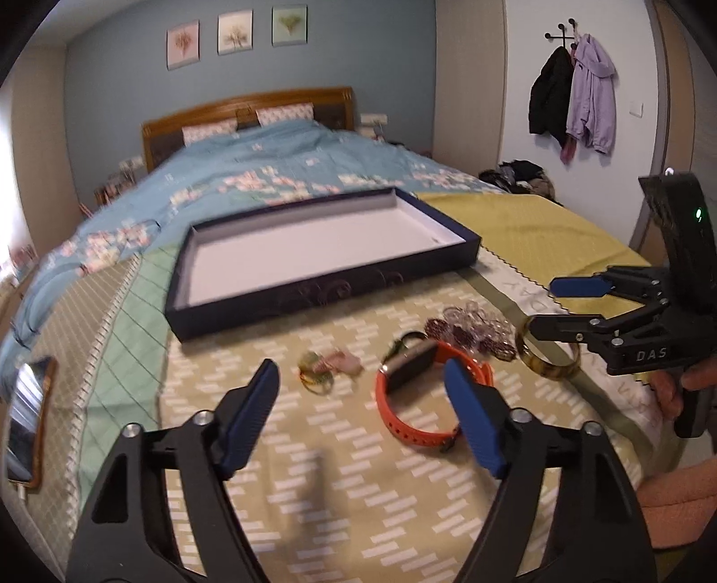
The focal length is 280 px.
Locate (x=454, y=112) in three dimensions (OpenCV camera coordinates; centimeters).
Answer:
(83.9, -159.2, 201.3)

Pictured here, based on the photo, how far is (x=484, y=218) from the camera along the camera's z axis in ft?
1.24

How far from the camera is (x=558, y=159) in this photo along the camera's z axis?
1.26 metres

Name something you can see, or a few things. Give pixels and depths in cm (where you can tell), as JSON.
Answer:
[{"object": "white floor", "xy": [313, 250], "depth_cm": 29.4}, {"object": "orange wristband watch", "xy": [421, 390], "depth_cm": 15.9}, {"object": "phone", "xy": [27, 422]}, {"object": "amber bangle", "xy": [546, 358]}, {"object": "blue flowered bed", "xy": [278, 165], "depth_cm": 94.8}]

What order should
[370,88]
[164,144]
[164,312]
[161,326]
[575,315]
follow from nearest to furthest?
[575,315] < [164,312] < [161,326] < [164,144] < [370,88]

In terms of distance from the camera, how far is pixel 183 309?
0.560ft

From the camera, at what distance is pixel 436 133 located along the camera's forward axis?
236.6cm

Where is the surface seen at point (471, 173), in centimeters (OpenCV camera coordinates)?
(94.3, -98.8, 208.6)

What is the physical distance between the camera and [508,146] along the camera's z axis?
63.72 inches

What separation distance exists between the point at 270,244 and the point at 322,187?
1.620 ft

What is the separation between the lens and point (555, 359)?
169 millimetres

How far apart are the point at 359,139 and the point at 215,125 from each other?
1111 mm

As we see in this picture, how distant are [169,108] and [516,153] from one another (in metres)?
2.73

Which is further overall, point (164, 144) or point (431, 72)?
point (431, 72)

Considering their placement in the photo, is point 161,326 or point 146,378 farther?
point 161,326

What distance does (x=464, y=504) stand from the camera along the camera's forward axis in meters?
0.10

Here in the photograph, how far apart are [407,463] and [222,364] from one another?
13.5 cm

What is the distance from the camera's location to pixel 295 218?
1.155ft
